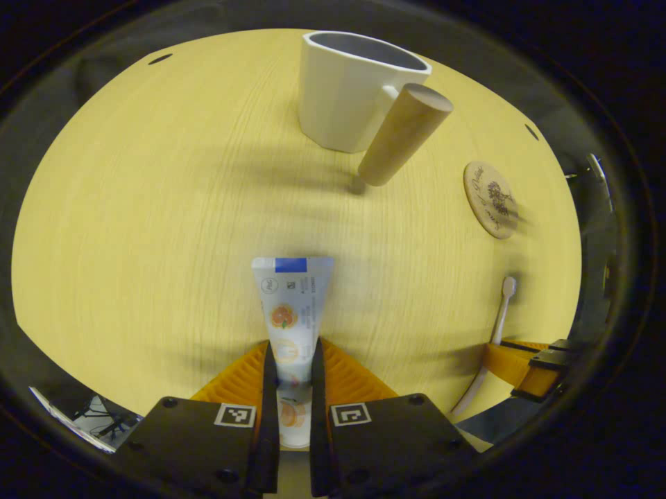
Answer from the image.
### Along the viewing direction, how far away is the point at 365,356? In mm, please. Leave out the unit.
154

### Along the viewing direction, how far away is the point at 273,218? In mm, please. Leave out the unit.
154

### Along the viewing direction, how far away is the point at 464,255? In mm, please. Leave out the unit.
185

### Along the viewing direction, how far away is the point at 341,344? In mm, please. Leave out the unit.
152

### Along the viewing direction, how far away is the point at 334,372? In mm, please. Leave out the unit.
103

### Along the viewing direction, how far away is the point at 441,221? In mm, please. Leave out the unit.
183

